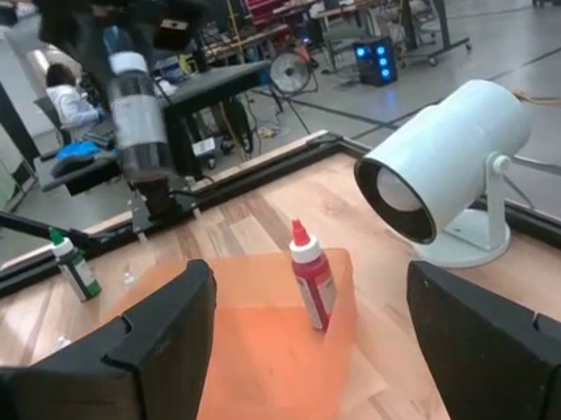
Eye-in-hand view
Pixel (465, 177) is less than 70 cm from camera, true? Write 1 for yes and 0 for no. 1
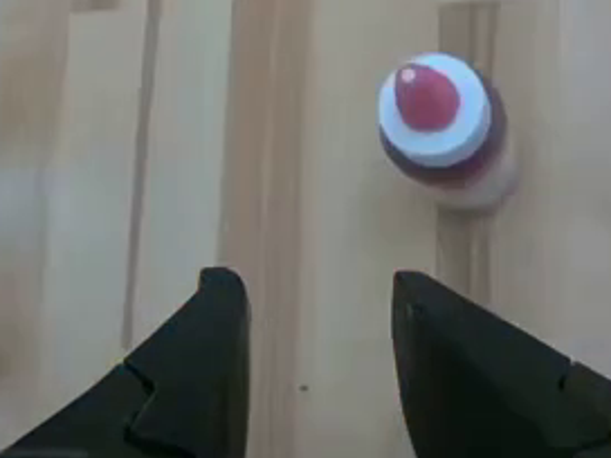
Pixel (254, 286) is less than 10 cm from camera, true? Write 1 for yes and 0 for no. 0
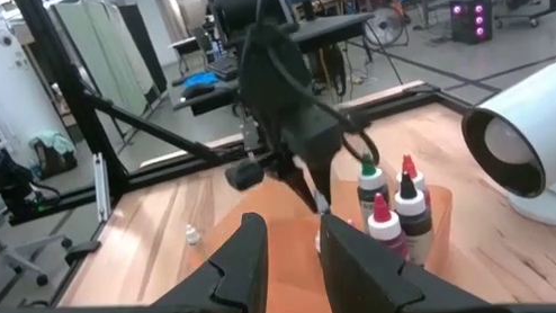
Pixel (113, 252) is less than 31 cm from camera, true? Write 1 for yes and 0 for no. 0
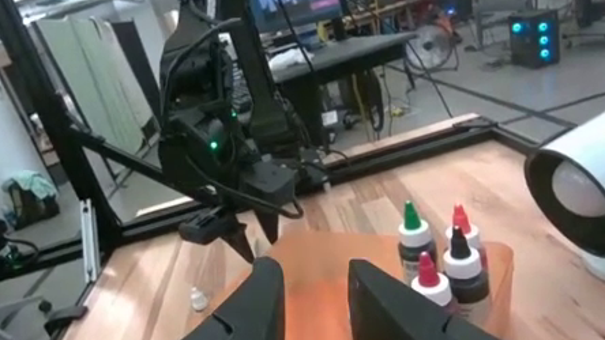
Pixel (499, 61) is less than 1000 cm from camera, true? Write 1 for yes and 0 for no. 1
